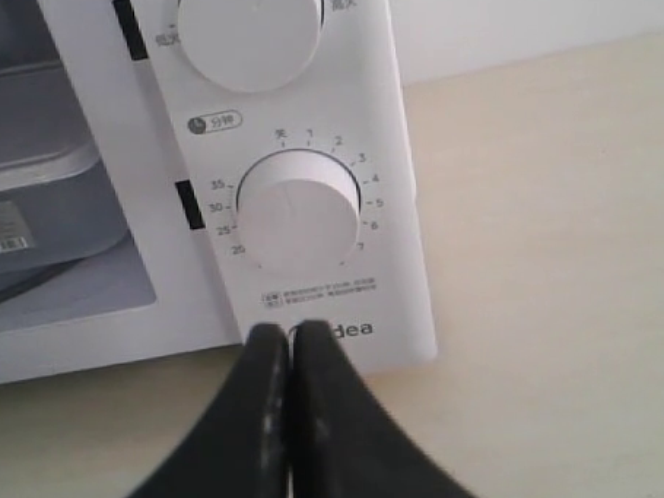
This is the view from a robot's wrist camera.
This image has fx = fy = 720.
- Taking depth into account, what's the distance between the spot at pixel 508,190 and the spot at pixel 219,200?
A) 9.3 inches
B) 4.8 inches
- A) 9.3 inches
- Taking depth into account, what's the distance between the spot at pixel 205,200 and the spot at pixel 43,221?
A) 10.2 inches
B) 21.5 inches
C) 4.8 inches
D) 2.3 inches
- C) 4.8 inches
- Taking depth into account, what's the distance between the spot at pixel 326,431 and the spot at pixel 391,212?
A) 1.6 inches
B) 3.5 inches
C) 7.6 inches
- C) 7.6 inches
- Pick the farther one: the spot at pixel 43,221 or the spot at pixel 205,200.
A) the spot at pixel 43,221
B) the spot at pixel 205,200
- A) the spot at pixel 43,221
- Depth comparison between the spot at pixel 326,431 and the spot at pixel 508,190: which is farther?
A) the spot at pixel 508,190
B) the spot at pixel 326,431
- A) the spot at pixel 508,190
